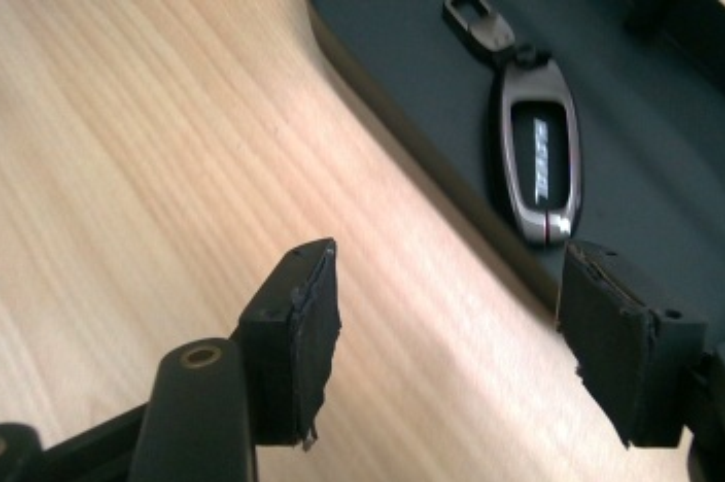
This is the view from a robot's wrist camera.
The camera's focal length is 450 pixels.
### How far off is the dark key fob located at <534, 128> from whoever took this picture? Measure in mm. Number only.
201

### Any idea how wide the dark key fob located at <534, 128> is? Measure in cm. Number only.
3.9

